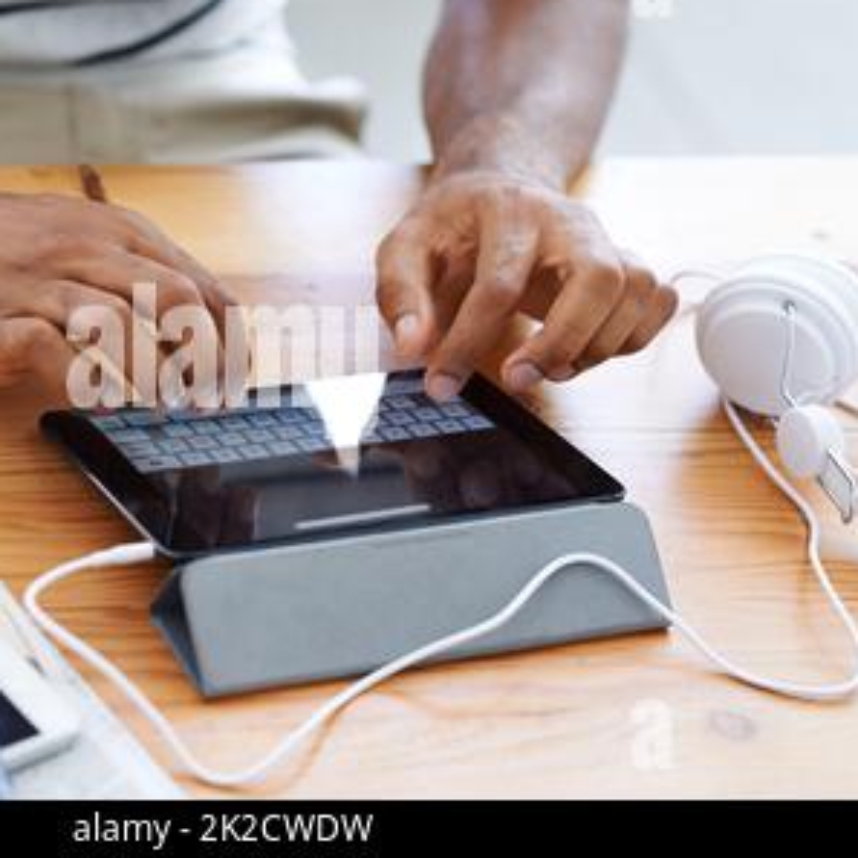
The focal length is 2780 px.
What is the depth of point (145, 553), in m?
1.02
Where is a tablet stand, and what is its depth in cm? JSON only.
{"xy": [400, 596], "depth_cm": 99.7}
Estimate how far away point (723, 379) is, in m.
1.19
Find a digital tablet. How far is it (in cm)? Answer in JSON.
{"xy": [325, 463], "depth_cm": 107.7}
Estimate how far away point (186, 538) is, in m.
1.02
